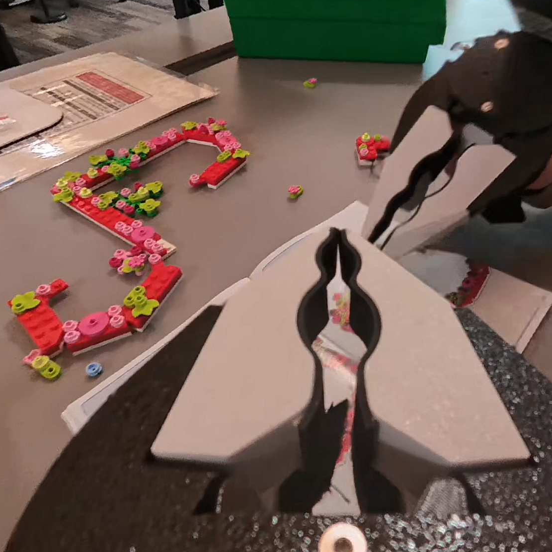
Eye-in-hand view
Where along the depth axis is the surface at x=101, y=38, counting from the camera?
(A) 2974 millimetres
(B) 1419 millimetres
(A)
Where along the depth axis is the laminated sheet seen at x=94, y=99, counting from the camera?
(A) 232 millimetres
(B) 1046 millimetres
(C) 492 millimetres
(C)
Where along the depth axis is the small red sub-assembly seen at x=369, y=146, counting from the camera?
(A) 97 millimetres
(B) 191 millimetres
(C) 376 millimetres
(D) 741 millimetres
(C)
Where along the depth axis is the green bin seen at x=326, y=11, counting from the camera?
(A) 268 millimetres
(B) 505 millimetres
(B)
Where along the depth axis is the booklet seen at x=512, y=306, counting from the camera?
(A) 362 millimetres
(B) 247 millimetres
(B)
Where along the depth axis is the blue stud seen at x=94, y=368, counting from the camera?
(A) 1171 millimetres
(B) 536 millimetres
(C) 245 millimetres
(C)
